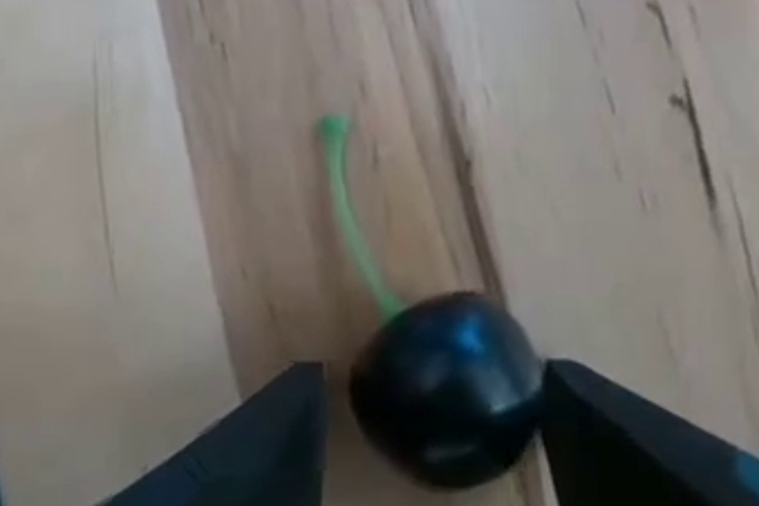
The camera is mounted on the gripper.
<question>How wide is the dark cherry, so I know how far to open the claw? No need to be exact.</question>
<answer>25 mm</answer>
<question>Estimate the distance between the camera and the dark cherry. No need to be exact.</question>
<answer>93 mm</answer>
